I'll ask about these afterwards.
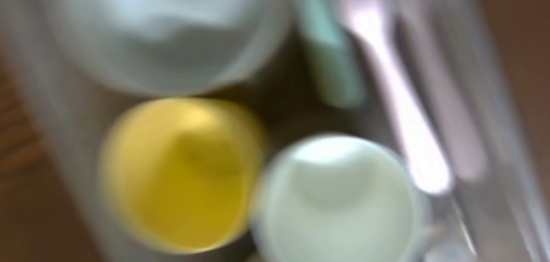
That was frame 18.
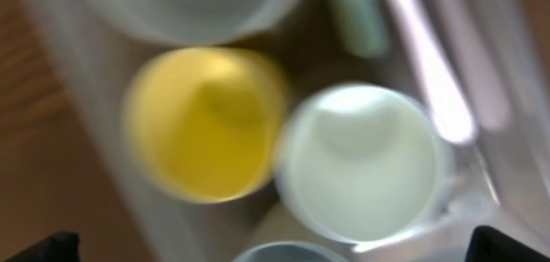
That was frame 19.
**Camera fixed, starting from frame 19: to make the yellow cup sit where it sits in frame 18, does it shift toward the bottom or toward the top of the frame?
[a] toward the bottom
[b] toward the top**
[a]

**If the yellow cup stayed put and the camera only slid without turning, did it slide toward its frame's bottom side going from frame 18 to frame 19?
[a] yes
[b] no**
[a]

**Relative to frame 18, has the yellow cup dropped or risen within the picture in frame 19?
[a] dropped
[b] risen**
[b]

